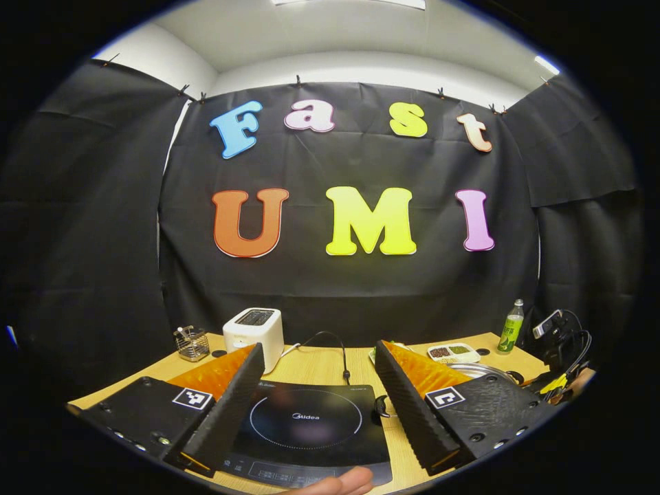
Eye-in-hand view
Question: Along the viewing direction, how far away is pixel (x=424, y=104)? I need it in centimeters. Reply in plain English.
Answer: Maybe 87.0 cm.

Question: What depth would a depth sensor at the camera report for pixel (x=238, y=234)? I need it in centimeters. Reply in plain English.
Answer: Somewhere near 77.2 cm.

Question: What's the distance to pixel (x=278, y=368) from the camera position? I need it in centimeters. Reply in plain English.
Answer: Roughly 50.6 cm.

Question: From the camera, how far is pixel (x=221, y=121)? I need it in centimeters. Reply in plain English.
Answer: That's 80.2 cm.

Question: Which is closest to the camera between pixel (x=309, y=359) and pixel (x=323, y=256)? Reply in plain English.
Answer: Pixel (x=309, y=359) is closer to the camera.

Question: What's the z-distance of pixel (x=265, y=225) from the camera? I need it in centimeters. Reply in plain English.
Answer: About 78.7 cm from the camera.

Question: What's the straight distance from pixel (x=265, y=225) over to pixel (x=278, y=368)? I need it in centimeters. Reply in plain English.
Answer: I get 55.7 cm.

